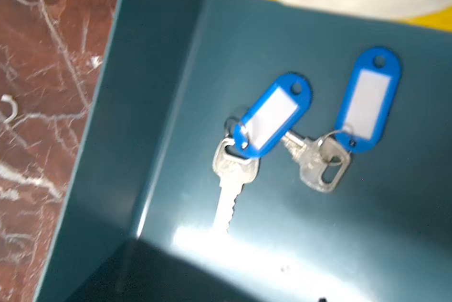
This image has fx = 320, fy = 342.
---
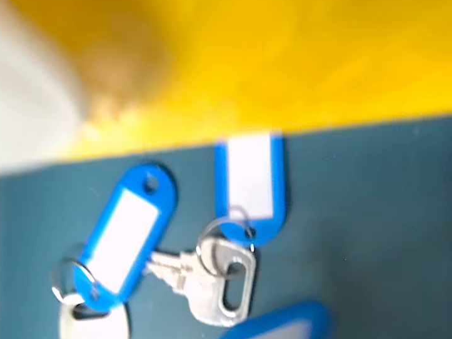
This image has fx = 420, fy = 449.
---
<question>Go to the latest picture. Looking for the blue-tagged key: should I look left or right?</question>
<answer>Left</answer>
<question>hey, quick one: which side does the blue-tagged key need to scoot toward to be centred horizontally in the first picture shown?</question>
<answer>Left</answer>
